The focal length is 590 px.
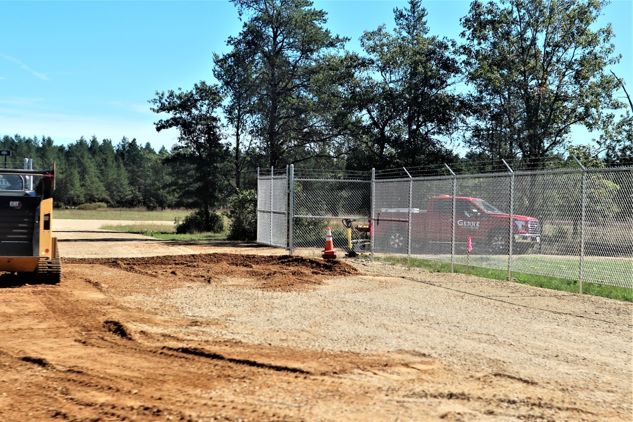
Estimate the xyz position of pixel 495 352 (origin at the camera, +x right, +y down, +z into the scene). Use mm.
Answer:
(2081, 1644, 6883)

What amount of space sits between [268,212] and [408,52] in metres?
15.2

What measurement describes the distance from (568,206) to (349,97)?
22.3m

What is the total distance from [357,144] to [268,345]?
1037 inches

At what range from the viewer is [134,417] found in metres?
4.70

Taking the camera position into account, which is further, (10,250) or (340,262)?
(340,262)

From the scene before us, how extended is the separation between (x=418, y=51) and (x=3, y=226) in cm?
2548

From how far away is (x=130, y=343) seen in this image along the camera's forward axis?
721 centimetres

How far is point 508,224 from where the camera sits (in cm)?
1355

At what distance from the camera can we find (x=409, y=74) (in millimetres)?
32406

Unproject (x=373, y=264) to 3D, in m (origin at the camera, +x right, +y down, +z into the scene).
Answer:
(1.58, 1.49, 16.59)

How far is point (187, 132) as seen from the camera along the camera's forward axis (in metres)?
37.3

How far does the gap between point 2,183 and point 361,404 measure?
958cm

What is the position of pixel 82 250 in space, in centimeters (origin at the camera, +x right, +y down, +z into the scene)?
(-825, 138, 2094)

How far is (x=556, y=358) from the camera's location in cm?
673

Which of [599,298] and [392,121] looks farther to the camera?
[392,121]

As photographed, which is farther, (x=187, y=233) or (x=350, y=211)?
(x=187, y=233)

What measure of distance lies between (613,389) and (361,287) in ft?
22.7

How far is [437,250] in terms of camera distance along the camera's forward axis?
15.8m

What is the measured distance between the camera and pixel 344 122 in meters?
32.1

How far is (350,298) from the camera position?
10.9 m

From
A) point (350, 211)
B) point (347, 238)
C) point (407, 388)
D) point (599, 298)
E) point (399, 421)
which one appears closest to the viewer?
point (399, 421)

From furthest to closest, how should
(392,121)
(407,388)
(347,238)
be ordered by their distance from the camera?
(392,121)
(347,238)
(407,388)
